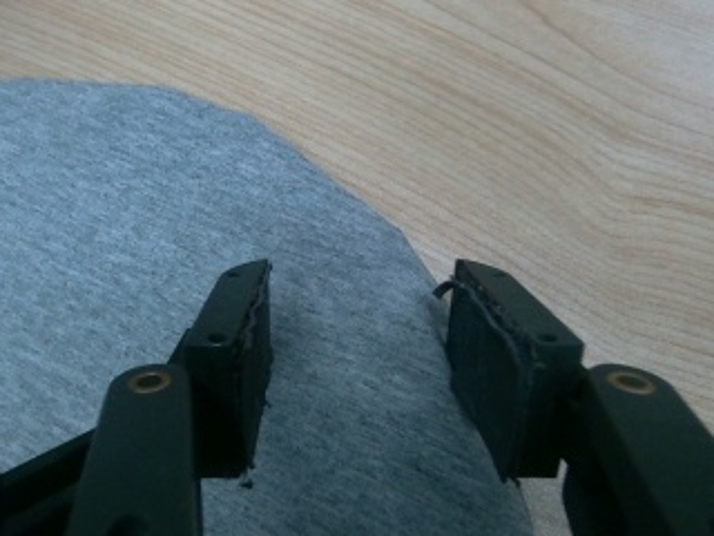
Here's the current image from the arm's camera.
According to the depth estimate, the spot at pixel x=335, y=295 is 11 cm from the camera.
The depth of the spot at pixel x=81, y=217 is 12 cm.
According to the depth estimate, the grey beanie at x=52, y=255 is 11 cm from the camera.
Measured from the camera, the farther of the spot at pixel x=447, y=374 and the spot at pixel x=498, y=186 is the spot at pixel x=498, y=186.
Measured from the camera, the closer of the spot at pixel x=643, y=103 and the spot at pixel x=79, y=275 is the spot at pixel x=79, y=275.
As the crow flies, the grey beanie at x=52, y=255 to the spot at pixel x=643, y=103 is 16 cm.
